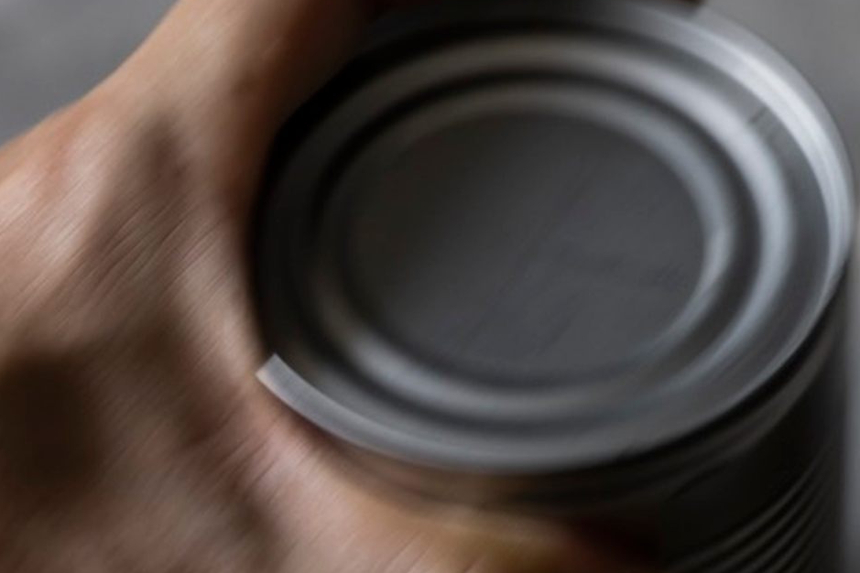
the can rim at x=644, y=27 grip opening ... 7.1 centimetres
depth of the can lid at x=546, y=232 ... 39.7 centimetres
